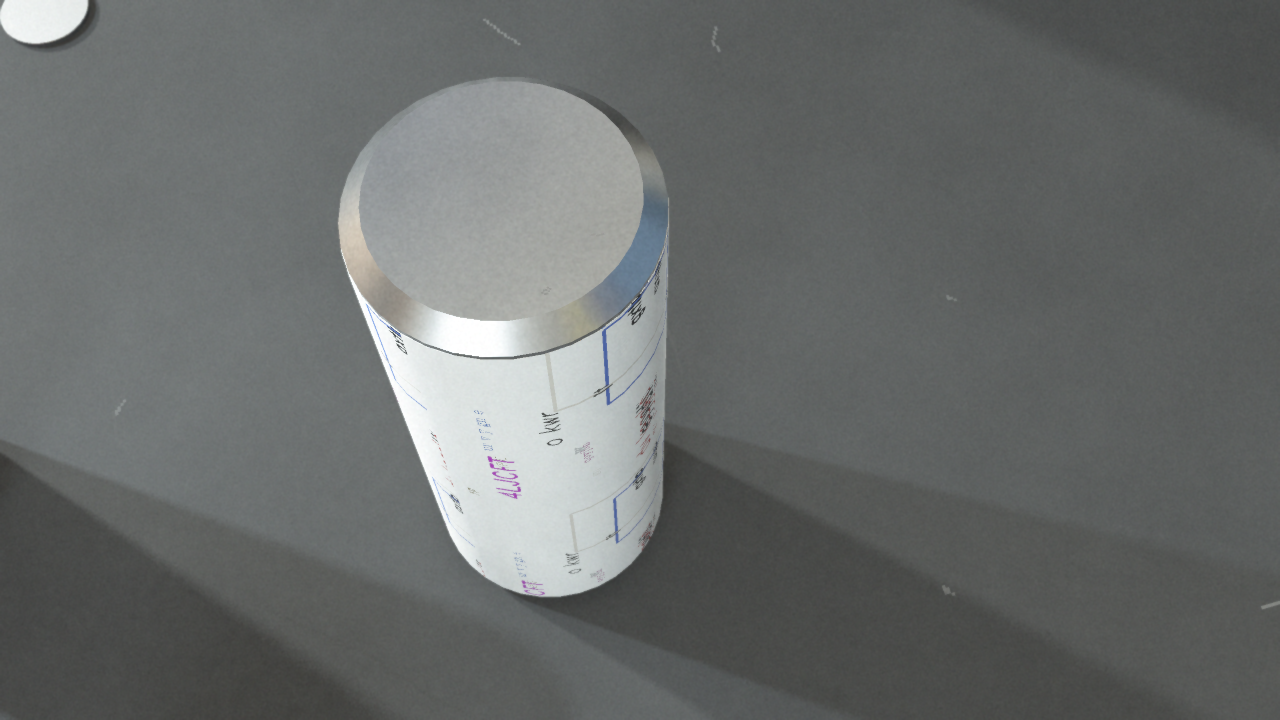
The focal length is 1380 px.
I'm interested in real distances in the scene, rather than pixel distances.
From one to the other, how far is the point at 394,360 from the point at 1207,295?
23.3 cm

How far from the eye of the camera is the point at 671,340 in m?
0.357

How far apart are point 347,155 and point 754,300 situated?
0.121m

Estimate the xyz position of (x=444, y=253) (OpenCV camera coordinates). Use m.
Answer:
(-0.030, -0.016, 0.213)

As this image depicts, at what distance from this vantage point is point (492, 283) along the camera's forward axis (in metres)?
0.211

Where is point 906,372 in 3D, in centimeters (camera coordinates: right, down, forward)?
(6.8, 0.3, 35.3)

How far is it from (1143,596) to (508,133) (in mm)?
197

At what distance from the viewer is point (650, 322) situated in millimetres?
230

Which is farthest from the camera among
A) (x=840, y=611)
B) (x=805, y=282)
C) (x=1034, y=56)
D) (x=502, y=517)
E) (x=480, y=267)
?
(x=1034, y=56)

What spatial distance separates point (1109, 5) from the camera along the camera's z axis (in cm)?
40.5

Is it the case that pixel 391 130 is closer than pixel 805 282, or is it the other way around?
pixel 391 130

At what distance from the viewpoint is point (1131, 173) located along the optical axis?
379mm

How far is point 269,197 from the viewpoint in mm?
377

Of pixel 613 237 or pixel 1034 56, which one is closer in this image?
pixel 613 237

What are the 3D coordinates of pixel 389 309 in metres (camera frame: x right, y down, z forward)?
(-0.038, -0.008, 0.212)

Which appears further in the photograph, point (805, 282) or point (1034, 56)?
point (1034, 56)

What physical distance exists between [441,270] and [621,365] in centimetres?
3.6

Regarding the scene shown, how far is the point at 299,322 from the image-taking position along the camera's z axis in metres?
0.360

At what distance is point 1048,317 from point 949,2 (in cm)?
10.6

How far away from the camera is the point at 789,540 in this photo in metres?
0.333

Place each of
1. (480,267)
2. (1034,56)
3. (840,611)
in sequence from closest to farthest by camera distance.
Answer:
1. (480,267)
2. (840,611)
3. (1034,56)

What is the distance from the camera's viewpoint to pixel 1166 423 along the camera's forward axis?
0.346m

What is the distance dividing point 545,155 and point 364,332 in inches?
5.93
